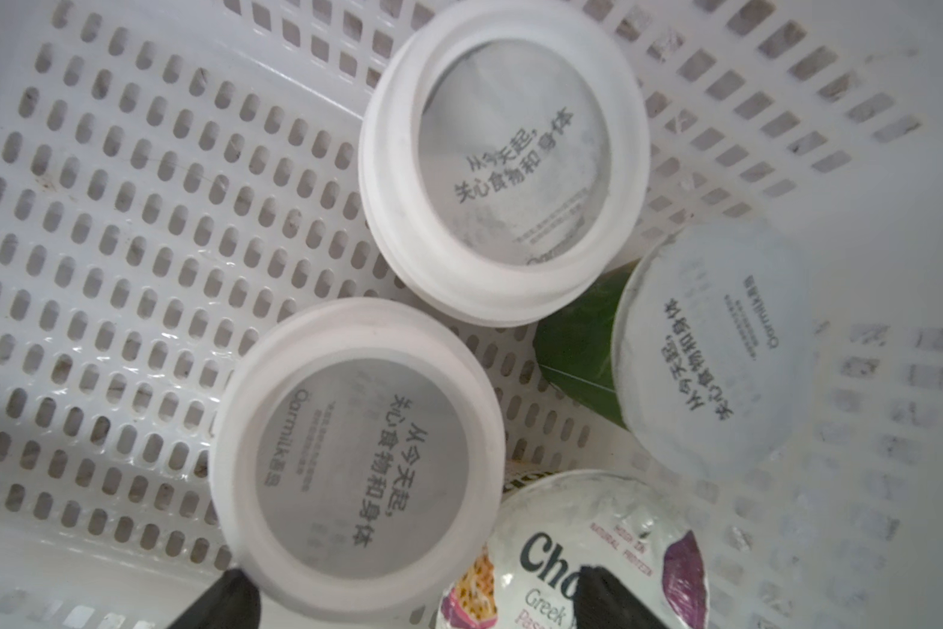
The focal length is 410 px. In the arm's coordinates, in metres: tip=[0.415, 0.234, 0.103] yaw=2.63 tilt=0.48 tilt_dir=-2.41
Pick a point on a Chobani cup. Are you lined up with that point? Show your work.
Chobani cup: pixel (569, 524)
Where the gripper would land: (422, 590)
Gap right in the image ≈ 0.050 m
Gap up in the image ≈ 0.002 m
Image right, in the arm's axes = (cos(yaw), sin(yaw)) = (cos(2.63), sin(2.63)) = (-0.872, 0.490)
Image up, in the arm's axes = (-sin(yaw), cos(yaw)) = (-0.490, -0.872)
Move = gap right · image right + gap up · image up = 0.050 · (-0.872, 0.490) + 0.002 · (-0.490, -0.872) = (-0.045, 0.023) m
New position = tip + move = (0.415, 0.234) + (-0.045, 0.023) = (0.370, 0.257) m
Length of the move = √((-0.045)² + 0.023²) = 0.051 m
Lined up (within 0.02 m)? 0.051 ≥ 0.02, so no
